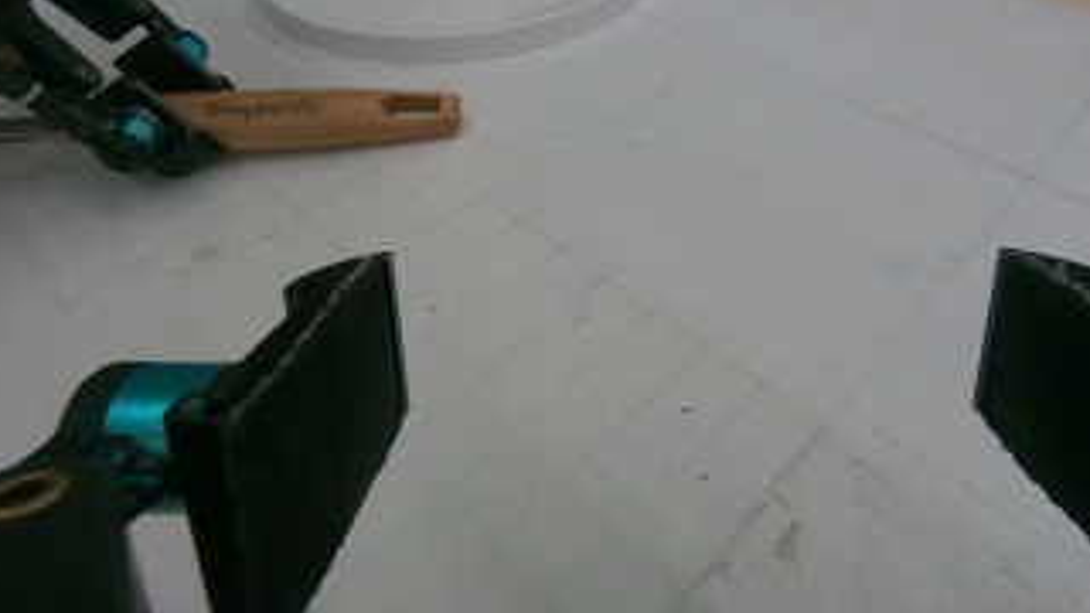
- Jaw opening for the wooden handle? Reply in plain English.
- The real-world width of the wooden handle is close to 22 mm.
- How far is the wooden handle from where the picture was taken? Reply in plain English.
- Seen from the camera, the wooden handle lies at a depth of 269 mm.
